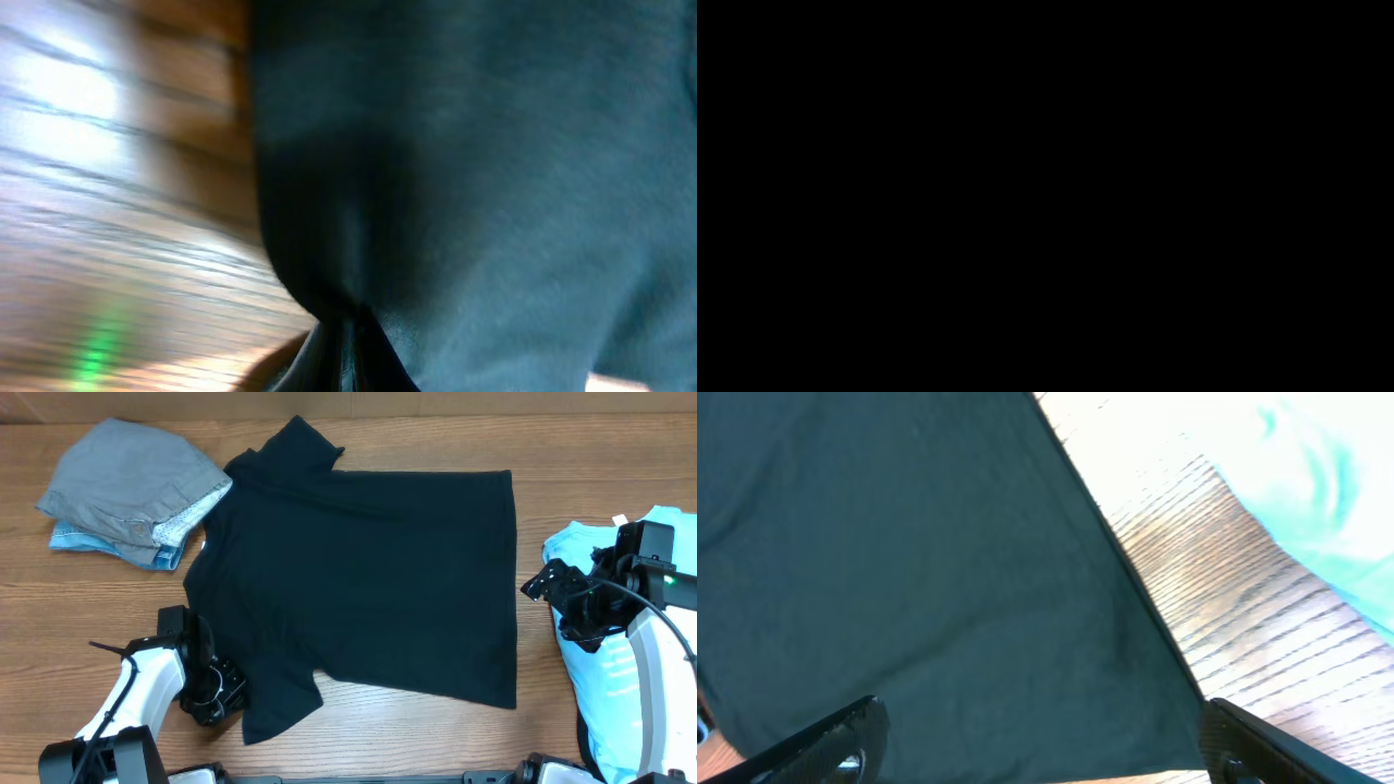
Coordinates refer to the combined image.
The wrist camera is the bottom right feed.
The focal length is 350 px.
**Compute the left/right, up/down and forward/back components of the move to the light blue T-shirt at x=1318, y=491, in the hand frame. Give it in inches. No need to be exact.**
5 inches right, 2 inches up and 3 inches forward to get there.

